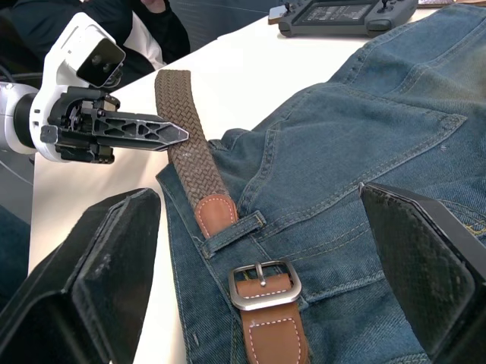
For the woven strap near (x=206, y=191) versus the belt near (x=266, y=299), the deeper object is the woven strap.
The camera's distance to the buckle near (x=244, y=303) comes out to 7 inches.
